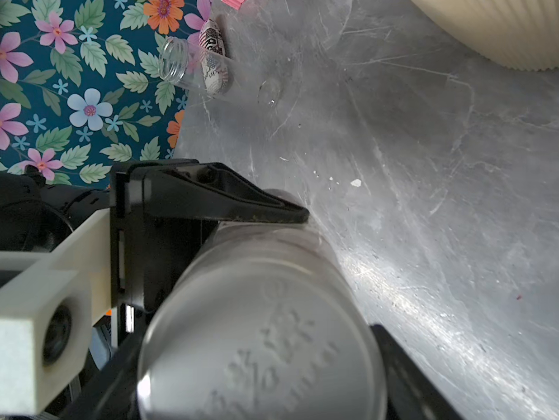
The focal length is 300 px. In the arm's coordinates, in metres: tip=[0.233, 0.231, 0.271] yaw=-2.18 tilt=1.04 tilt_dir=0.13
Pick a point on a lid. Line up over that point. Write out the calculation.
Lid: pixel (262, 369)
Going straight down, the gripper lands at: (252, 342)
Offset right in the image ≈ 0.019 m
Offset up in the image ≈ 0.001 m
Image right, in the arm's axes = (cos(yaw), sin(yaw)) = (cos(-2.18), sin(-2.18)) = (-0.572, -0.820)
Image up, in the arm's axes = (-sin(yaw), cos(yaw)) = (0.820, -0.572)
Move = offset right × image right + offset up × image up = 0.019 × (-0.572, -0.820) + 0.001 × (0.820, -0.572) = (-0.010, -0.016) m
Target = tip + move = (0.233, 0.231) + (-0.010, -0.016) = (0.223, 0.215) m
Length of the move = √((-0.010)² + (-0.016)²) = 0.019 m
Lined up to begin with (within 0.02 m)? 0.019 < 0.02, so yes
